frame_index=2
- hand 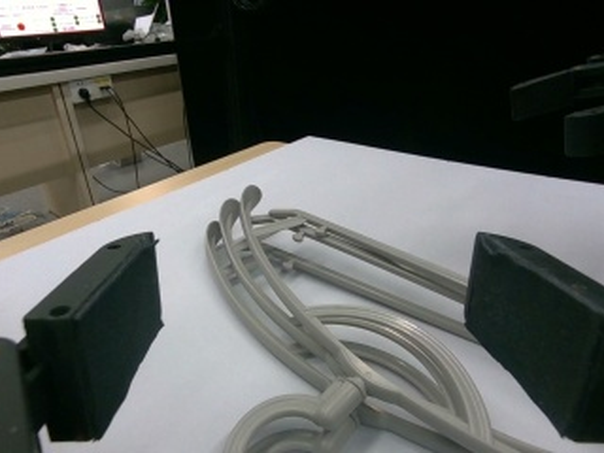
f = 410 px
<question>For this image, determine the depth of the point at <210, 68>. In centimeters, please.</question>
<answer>It's 147.7 cm away.</answer>
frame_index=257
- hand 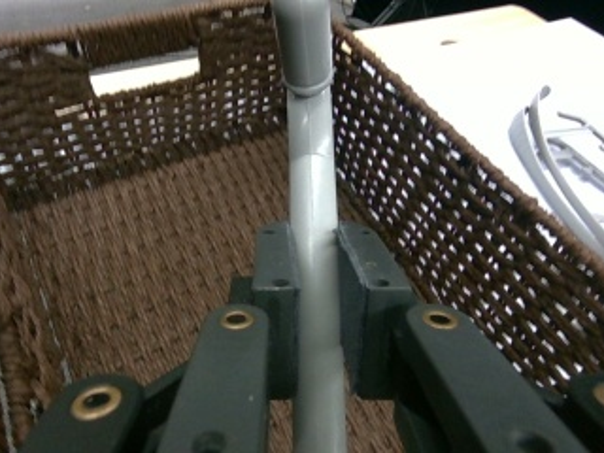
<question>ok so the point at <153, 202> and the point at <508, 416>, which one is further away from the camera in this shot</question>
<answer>It would be the point at <153, 202>.</answer>
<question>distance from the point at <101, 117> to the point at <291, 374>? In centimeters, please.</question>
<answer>Roughly 26.9 cm.</answer>
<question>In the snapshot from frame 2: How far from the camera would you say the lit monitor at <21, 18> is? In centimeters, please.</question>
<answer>Estimated at 184.7 cm.</answer>
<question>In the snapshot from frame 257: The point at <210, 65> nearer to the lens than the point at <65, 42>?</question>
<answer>Nope</answer>
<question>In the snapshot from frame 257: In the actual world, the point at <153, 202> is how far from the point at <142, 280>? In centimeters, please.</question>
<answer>Close to 6.6 cm.</answer>
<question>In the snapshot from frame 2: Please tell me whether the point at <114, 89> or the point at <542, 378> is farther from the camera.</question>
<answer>The farther one is the point at <114, 89>.</answer>
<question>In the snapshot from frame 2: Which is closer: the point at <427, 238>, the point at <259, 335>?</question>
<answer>It looks like the point at <259, 335> is nearer.</answer>
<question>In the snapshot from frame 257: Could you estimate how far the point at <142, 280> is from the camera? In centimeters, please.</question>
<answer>About 27.0 cm from the camera.</answer>
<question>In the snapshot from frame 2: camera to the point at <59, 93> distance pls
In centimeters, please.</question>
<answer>The camera is 149.8 cm from the point at <59, 93>.</answer>
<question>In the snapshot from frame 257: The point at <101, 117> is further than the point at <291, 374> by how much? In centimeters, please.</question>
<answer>20.3 cm more distance.</answer>
